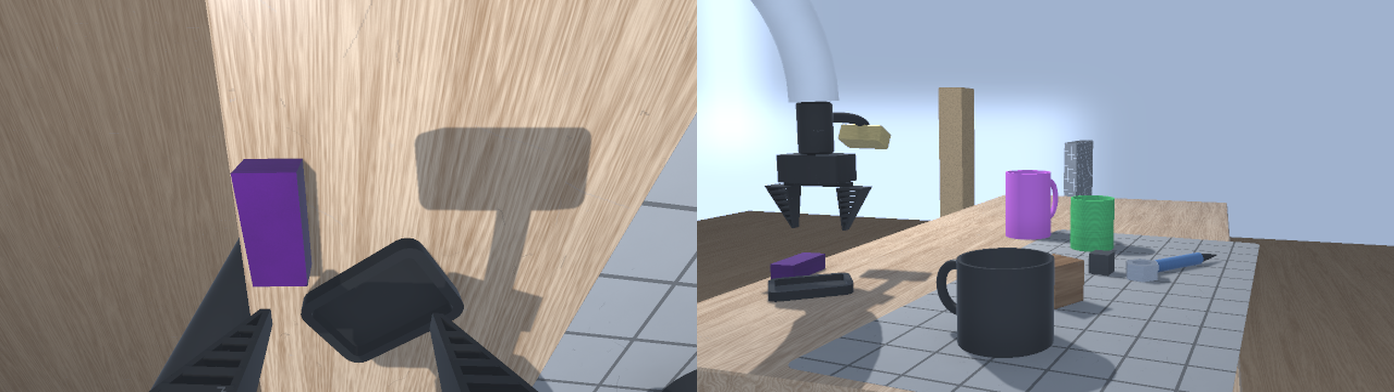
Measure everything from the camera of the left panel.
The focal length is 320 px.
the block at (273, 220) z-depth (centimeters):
17
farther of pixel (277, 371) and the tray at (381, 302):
pixel (277, 371)
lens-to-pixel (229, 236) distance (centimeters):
111
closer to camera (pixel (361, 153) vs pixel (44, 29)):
pixel (361, 153)
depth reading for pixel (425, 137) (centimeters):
17
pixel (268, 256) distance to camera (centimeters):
18
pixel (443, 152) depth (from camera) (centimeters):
17
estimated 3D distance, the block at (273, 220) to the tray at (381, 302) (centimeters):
10
